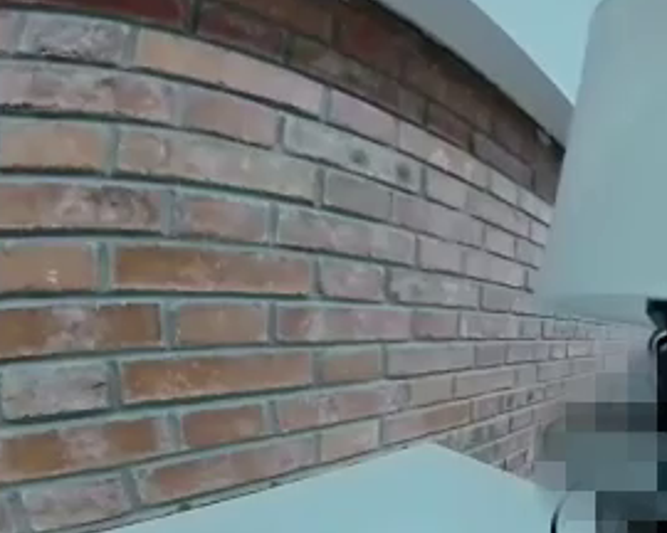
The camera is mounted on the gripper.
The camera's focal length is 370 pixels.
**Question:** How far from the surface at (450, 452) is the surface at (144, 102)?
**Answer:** 649 millimeters.

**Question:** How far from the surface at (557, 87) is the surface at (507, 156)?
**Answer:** 183 millimeters.

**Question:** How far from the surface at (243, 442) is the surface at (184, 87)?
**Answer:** 417 millimeters.

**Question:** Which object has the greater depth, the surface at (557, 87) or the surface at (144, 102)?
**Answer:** The surface at (557, 87).

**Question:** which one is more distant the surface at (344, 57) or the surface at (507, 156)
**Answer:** The surface at (507, 156).

